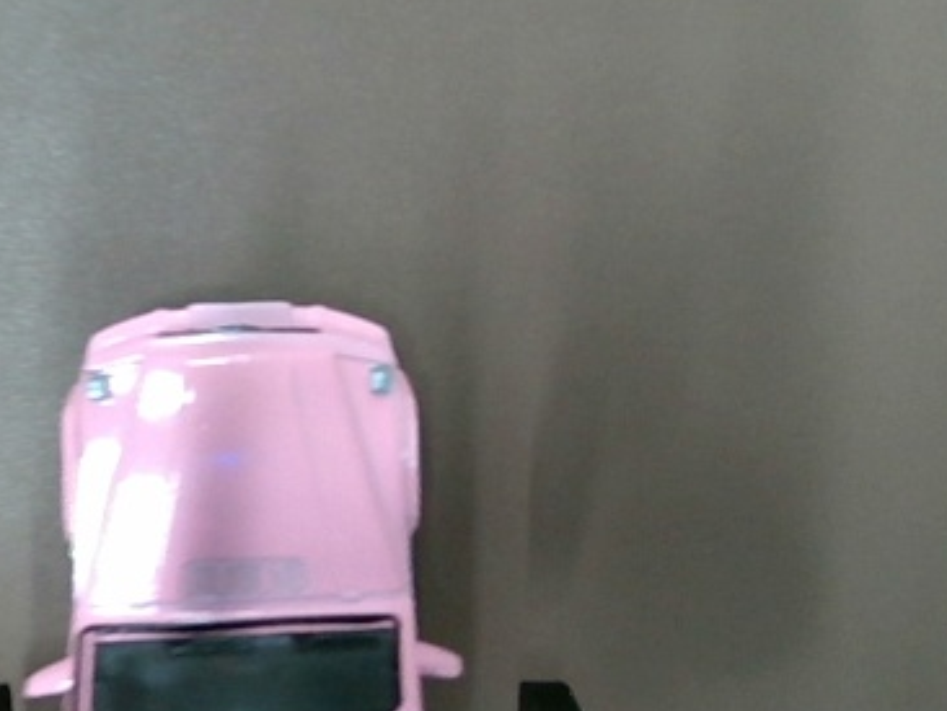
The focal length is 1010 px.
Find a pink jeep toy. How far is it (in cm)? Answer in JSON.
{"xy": [236, 678], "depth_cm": 12.6}
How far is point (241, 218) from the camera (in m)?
0.162
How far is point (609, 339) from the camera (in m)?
0.167
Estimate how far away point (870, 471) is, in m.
0.171
